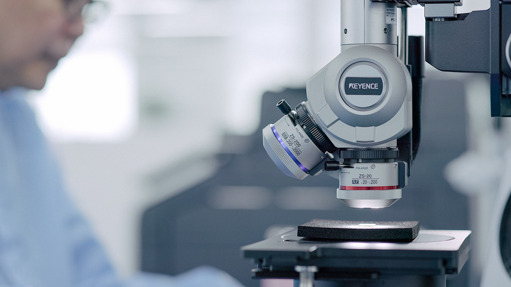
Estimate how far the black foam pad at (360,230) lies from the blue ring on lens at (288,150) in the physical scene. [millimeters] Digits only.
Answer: 86
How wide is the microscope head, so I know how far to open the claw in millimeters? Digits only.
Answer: 109
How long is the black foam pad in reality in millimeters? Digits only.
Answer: 96
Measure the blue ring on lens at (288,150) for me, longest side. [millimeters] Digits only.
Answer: 47
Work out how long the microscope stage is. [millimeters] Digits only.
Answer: 162
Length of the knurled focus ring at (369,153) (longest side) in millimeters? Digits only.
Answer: 47
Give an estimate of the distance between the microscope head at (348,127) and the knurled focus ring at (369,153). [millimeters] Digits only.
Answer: 26
